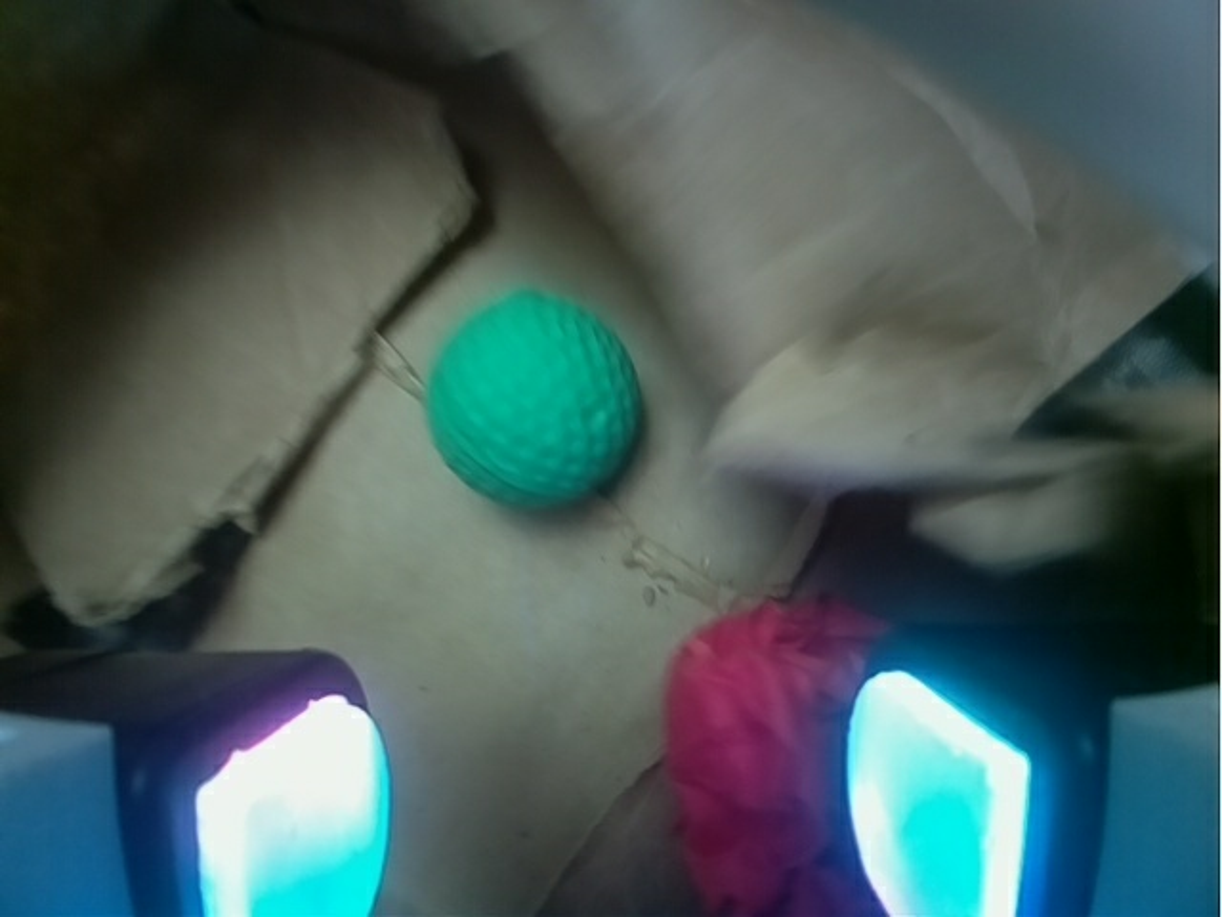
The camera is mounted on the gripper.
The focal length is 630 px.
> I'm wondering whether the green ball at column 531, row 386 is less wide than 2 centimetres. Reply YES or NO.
NO
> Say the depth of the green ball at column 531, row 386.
Somewhere near 10.5 centimetres.
